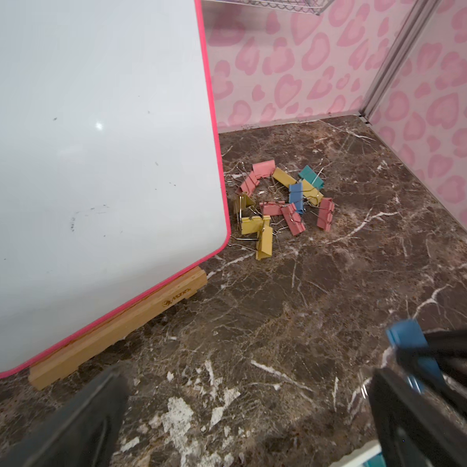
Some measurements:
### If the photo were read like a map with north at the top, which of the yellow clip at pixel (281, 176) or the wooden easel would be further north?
the yellow clip

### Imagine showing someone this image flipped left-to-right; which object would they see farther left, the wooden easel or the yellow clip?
the yellow clip

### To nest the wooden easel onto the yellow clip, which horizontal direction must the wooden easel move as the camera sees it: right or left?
right

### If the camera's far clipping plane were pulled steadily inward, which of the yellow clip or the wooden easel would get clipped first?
the yellow clip

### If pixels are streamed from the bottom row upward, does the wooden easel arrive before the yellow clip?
yes

